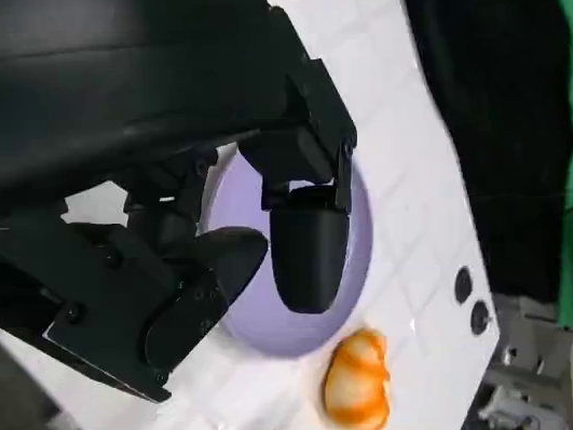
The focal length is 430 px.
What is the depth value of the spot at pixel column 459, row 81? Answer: 82.5cm.
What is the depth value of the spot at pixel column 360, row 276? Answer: 41.5cm.
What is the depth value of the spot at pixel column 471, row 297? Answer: 66.7cm.
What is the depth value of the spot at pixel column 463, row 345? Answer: 65.3cm.
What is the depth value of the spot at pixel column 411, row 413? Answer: 54.4cm.
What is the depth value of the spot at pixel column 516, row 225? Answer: 85.8cm.
